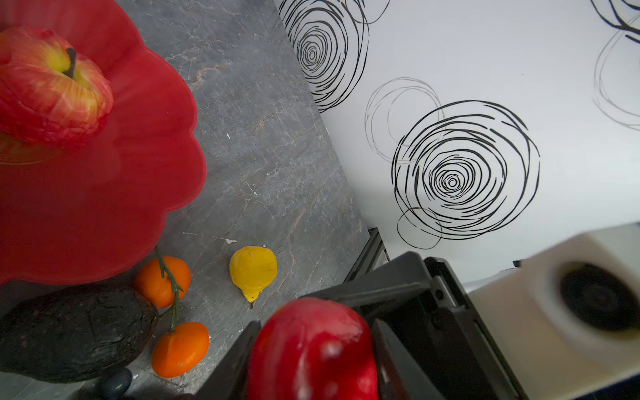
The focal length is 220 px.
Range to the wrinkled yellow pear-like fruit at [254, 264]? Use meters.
0.262 m
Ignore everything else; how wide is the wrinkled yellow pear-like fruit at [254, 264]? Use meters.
0.055 m
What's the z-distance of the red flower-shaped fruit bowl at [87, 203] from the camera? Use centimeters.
19.2 cm
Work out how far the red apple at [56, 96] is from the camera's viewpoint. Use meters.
0.148 m
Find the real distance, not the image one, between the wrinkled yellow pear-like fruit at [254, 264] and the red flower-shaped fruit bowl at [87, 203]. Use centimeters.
15.7 cm
